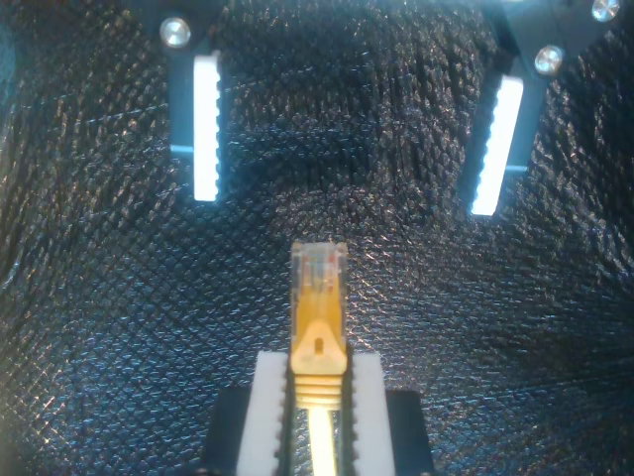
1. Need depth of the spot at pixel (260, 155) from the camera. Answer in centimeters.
That's 45.2 centimeters.
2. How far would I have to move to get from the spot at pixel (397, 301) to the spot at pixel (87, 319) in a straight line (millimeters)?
That's roughly 229 millimeters.
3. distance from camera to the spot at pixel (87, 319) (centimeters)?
Around 44.5 centimeters.
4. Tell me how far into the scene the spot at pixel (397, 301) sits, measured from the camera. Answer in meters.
I'd say 0.454 meters.
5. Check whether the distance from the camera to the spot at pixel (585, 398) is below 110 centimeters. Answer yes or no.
Yes
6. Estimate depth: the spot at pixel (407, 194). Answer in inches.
I'd estimate 18.1 inches.
